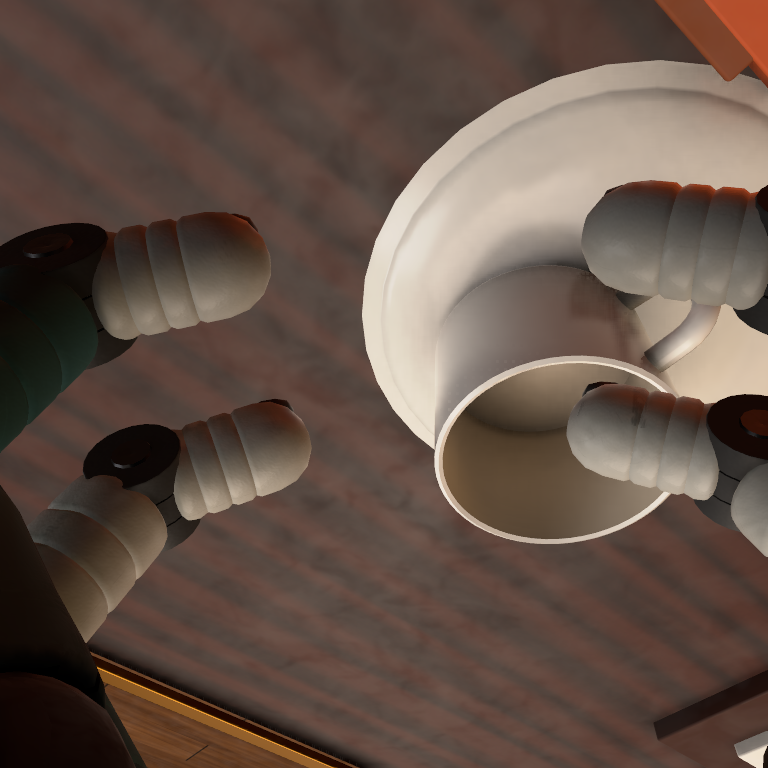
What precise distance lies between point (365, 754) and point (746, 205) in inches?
27.46

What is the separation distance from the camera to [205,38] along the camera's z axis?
31.5cm

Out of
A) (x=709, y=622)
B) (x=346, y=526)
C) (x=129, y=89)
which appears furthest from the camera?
(x=709, y=622)

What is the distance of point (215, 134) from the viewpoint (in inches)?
13.36

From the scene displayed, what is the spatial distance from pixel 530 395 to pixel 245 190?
0.592ft

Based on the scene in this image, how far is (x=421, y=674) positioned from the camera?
60.1 cm

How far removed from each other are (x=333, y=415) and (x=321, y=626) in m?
0.212

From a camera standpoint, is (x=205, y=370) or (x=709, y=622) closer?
(x=205, y=370)

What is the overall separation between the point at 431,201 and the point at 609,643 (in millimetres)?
391

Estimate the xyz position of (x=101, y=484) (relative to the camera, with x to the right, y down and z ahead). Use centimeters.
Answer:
(-4.5, 1.6, 11.6)

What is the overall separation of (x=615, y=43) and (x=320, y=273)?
17.2 centimetres

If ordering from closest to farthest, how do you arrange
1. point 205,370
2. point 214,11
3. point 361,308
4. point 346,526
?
1. point 214,11
2. point 361,308
3. point 205,370
4. point 346,526

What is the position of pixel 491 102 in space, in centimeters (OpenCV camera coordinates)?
(4.8, -12.5, 32.7)

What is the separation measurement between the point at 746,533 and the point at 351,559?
42.5 cm

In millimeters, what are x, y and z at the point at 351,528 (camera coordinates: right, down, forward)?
(-22, 98, 498)

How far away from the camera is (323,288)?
0.387 meters

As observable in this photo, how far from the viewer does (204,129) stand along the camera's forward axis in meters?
0.338

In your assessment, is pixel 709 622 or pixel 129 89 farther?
pixel 709 622

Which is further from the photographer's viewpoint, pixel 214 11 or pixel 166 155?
pixel 166 155

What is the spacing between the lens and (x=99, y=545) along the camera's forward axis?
110 millimetres

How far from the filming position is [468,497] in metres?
0.350

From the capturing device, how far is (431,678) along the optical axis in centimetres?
60.4

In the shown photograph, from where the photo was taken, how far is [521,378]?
38.8 cm
